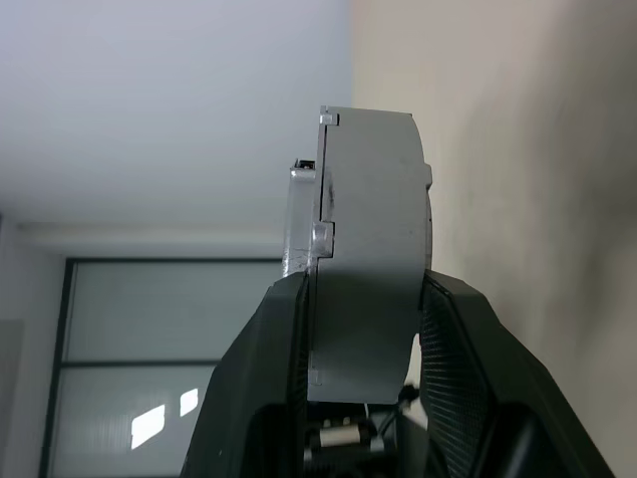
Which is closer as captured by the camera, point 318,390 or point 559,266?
point 318,390

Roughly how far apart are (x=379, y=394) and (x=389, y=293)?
0.03m

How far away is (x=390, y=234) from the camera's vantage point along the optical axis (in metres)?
0.09

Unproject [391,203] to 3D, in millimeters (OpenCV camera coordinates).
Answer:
(17, -8, 94)

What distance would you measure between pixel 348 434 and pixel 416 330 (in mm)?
94

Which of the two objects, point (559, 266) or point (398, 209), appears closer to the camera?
point (398, 209)

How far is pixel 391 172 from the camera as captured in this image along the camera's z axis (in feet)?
0.32

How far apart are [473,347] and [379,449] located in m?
0.11

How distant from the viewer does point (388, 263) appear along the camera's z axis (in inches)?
3.52

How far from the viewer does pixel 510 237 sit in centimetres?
20.8

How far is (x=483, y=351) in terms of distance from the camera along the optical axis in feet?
0.22

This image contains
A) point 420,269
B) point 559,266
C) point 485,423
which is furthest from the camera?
point 559,266

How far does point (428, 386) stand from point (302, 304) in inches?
1.28

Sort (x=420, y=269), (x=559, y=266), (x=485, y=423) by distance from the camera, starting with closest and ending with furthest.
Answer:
(x=485, y=423), (x=420, y=269), (x=559, y=266)

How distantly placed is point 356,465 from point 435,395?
0.10 meters

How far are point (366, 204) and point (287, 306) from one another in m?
0.03

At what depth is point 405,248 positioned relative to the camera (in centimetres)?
9.0

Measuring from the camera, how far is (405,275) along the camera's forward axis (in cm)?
8.9

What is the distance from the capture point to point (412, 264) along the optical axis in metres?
0.09

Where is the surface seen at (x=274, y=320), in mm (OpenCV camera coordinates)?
(-8, 15, 72)

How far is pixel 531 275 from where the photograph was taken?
18.9 cm

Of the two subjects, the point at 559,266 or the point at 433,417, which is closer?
the point at 433,417

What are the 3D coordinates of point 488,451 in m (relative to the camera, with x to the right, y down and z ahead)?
(0.027, 0.034, 0.064)
